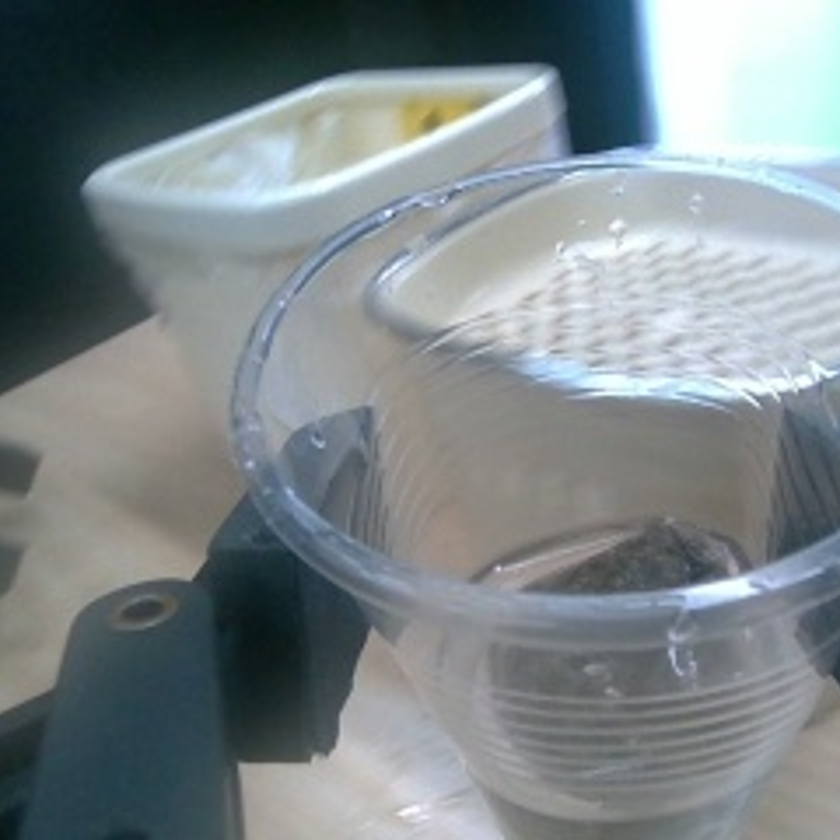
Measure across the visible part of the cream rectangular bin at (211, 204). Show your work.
Physical size ≈ 19.3 cm
Edges: (153, 306), (545, 68)
Size in the image = √((545 − 153)² + (306 − 68)²) = 459 px
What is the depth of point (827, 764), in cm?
21.2
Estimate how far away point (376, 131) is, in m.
0.40
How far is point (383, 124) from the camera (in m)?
0.39
